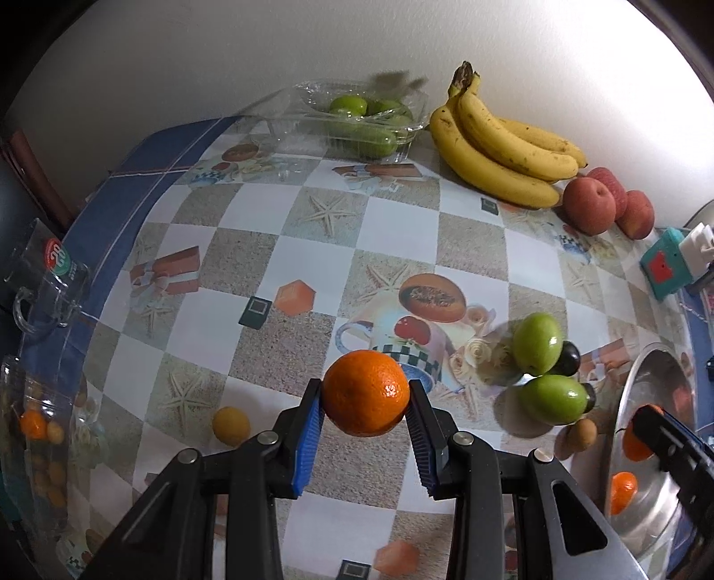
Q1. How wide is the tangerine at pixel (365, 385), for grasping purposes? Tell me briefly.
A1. It's about 3.5 cm across.

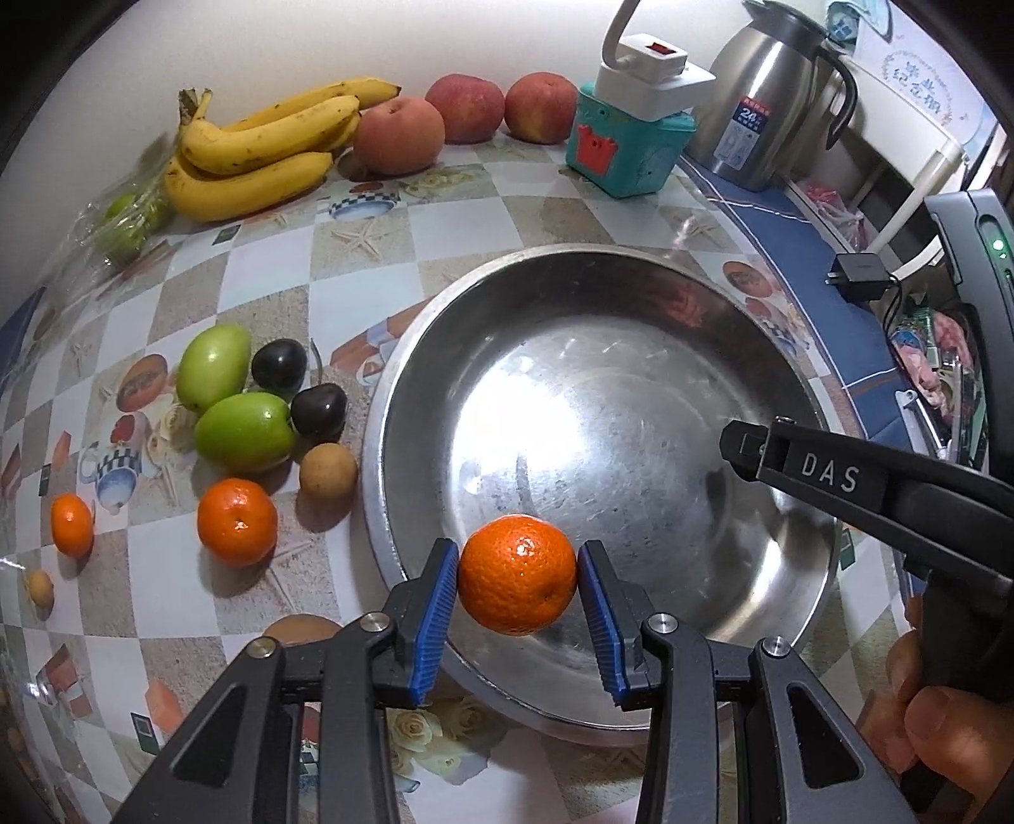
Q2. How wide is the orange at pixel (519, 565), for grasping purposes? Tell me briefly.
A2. It's about 3.6 cm across.

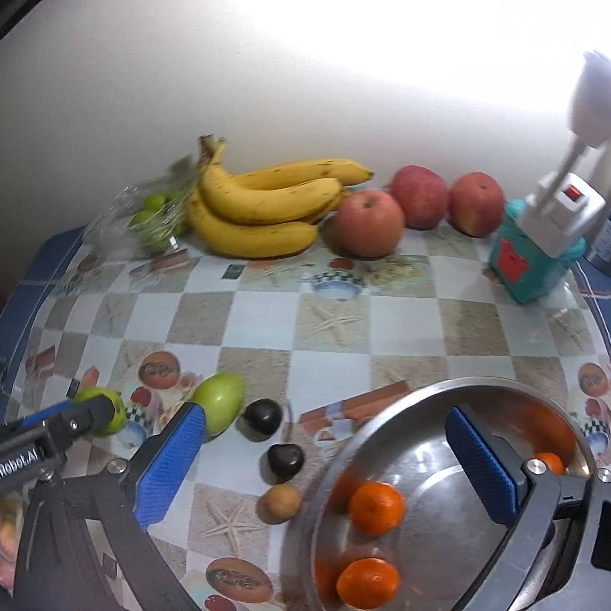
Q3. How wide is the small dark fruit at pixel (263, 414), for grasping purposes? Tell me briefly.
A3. It's about 2.8 cm across.

